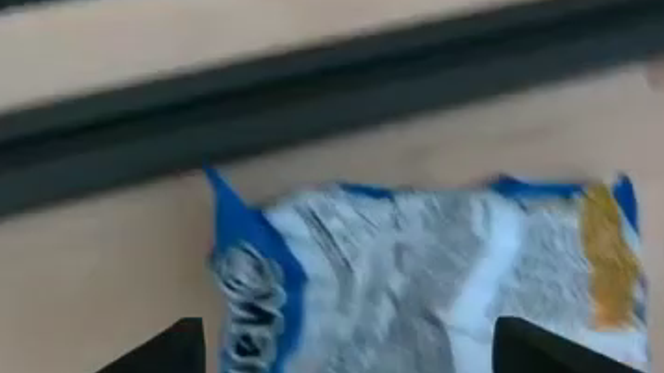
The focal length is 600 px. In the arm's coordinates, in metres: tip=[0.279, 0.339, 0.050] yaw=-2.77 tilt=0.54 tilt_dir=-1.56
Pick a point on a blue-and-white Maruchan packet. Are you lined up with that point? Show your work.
Blue-and-white Maruchan packet: pixel (429, 364)
Where the gripper would land: (326, 344)
Offset right in the picture ≈ 0.022 m
Offset up in the picture ≈ -0.004 m
Picture right, in the arm's axes = (cos(yaw), sin(yaw)) = (cos(-2.77), sin(-2.77)) = (-0.932, -0.363)
Picture up, in the arm's axes = (-sin(yaw), cos(yaw)) = (0.363, -0.932)
Move = offset right × picture right + offset up × picture up = 0.022 × (-0.932, -0.363) + (-0.004) × (0.363, -0.932) = (-0.022, -0.004) m
Goal = tip + move = (0.279, 0.339) + (-0.022, -0.004) = (0.257, 0.335) m
Distance to move = √((-0.022)² + (-0.004)²) = 0.022 m
Lined up (within 0.02 m)? 0.022 ≥ 0.02, so no
